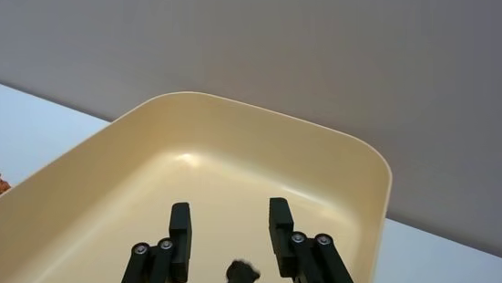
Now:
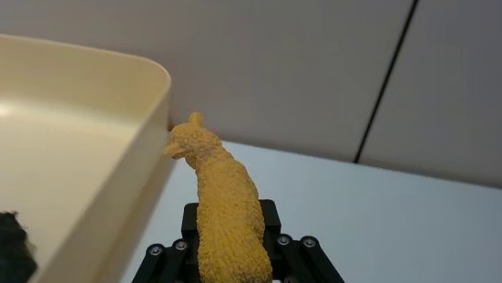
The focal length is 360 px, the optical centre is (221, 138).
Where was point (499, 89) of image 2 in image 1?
out of view
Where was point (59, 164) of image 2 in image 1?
[256, 233]
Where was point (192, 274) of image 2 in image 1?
on the gripper
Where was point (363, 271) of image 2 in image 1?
out of view
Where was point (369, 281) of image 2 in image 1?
out of view
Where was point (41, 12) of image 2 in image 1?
[253, 77]
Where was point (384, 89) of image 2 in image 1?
out of view
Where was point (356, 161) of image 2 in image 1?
out of view
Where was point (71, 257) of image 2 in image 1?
out of view
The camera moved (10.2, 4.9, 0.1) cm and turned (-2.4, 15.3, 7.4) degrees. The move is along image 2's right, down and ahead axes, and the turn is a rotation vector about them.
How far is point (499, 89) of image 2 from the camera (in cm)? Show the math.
Same point in image 1: out of view, so can't triangulate
Depth ≈ 28.6 cm
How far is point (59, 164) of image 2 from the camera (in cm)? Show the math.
Same point in image 1: (256, 233)
Lens distortion: small
With the camera's turn undone = (256, 233) rotated by (2.4, -15.3, -7.4) degrees = (171, 218)
Shift in x = 171 − 59 = 112 px
Pixels from centre = 171 − 221 = -50 px
Depth = (focal length × move right − pixels from centre × move ahead) / shift = (360 × 10.2 − (-50) × 0.1) / 112 = (3672 − (-5)) / 112 = 3677 / 112 = 32.8 cm
